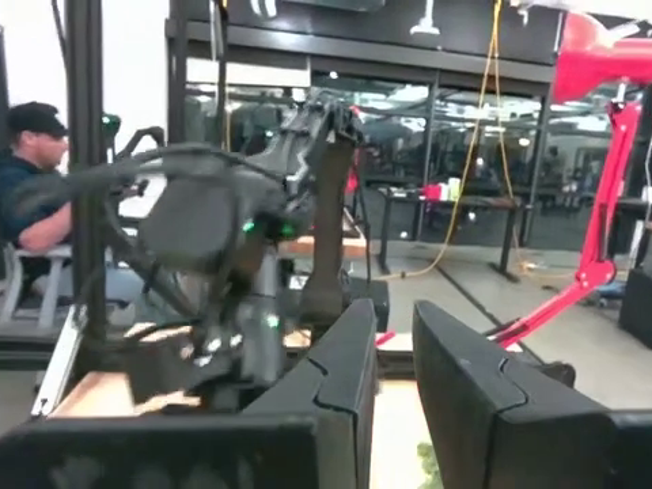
Question: In three-dimensional space, how far apart are pixel 633,193 and pixel 472,393 in m? Tell me briefly.
Answer: About 4.26 m, straight-line.

Question: Not the pixel distance, the real one: how far is pixel 501,201 from pixel 466,260 in m? Tell me briefly.
Answer: Around 0.81 m, point to point.

Question: Quick check: how far is pixel 265,295 from pixel 539,273 in m? Tell me briefly.
Answer: approx 4.87 m

Question: Which is closer: pixel 472,393, pixel 501,201? Tell me briefly.
Answer: Looks like pixel 472,393.

